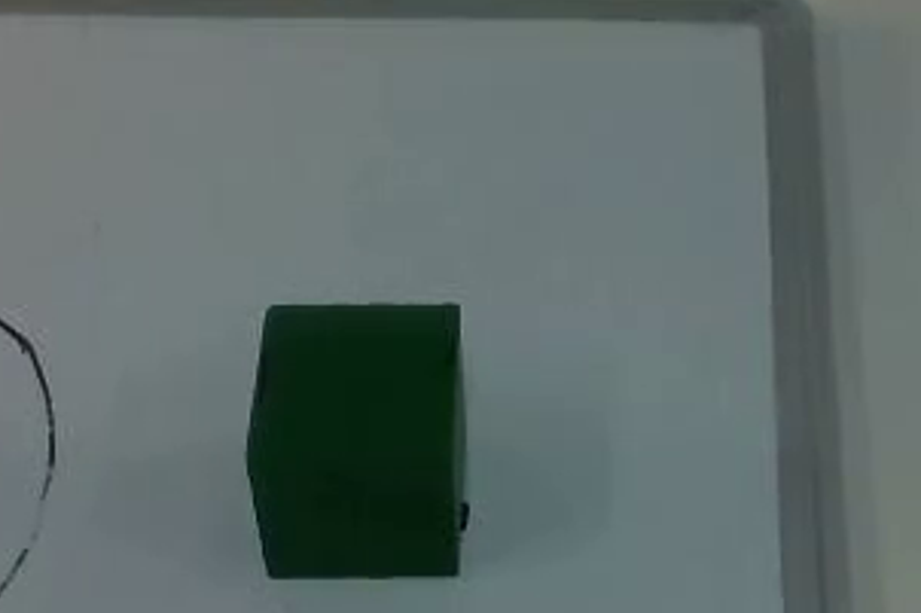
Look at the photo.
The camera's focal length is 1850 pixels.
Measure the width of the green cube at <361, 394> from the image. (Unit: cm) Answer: 5.0 cm
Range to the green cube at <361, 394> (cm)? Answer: 44.6 cm
